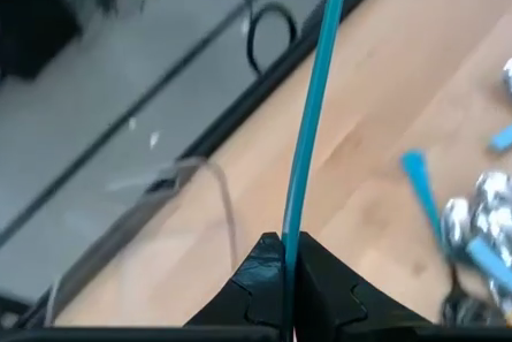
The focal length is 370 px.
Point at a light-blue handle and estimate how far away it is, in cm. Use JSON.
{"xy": [511, 135], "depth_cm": 35.0}
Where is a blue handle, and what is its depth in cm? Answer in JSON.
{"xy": [412, 160], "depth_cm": 37.4}
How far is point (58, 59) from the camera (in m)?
2.17
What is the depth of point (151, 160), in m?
1.61
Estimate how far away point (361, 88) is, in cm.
43.5
